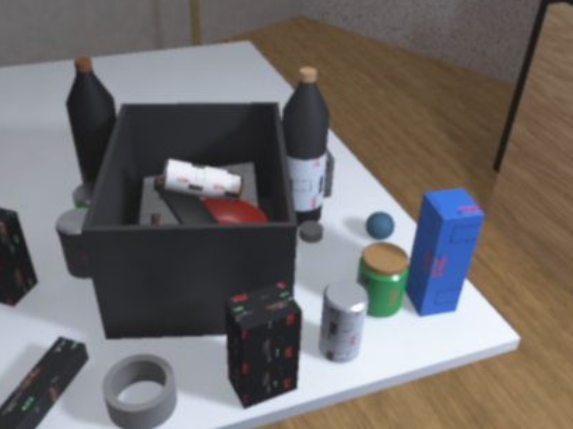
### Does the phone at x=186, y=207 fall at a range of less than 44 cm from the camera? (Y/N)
N

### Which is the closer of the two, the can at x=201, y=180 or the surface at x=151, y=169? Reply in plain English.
Should be the can at x=201, y=180.

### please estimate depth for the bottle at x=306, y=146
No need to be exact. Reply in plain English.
It's roughly 109 cm from the lens.

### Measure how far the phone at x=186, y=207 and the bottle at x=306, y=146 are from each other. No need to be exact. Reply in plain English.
25 cm

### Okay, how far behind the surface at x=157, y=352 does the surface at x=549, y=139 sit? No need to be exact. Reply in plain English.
by 113 cm

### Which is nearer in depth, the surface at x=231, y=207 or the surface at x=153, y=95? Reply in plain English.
The surface at x=231, y=207, I think.

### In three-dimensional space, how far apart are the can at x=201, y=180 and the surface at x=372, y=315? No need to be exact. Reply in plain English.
Somewhere around 36 cm.

